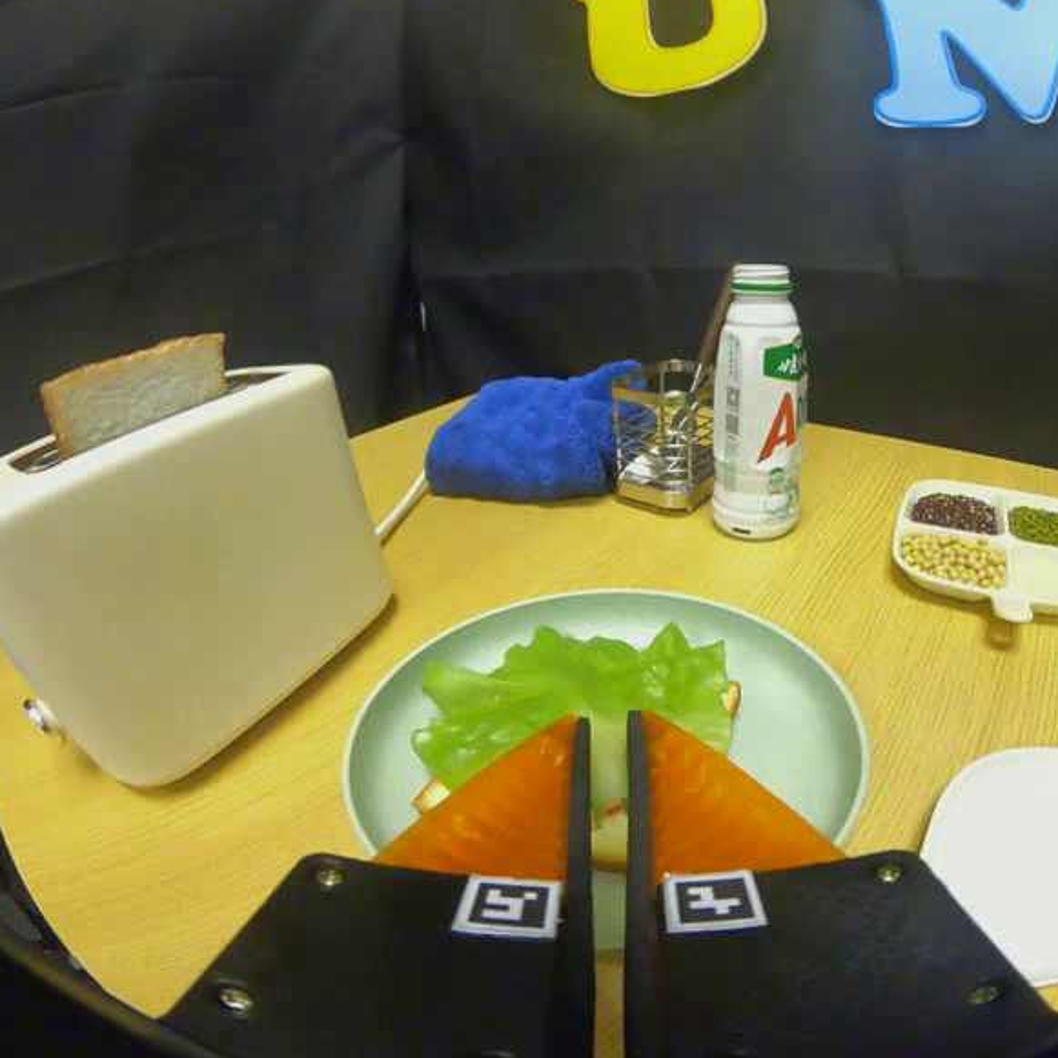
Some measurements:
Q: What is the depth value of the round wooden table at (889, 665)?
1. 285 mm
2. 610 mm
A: 1
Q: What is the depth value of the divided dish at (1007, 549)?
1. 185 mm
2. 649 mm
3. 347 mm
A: 3
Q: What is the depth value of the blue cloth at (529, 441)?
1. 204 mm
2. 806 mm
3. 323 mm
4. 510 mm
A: 4
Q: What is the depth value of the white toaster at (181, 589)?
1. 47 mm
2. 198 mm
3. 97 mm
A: 2
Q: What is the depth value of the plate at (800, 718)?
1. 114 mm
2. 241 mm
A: 2
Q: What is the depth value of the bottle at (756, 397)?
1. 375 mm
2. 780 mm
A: 1
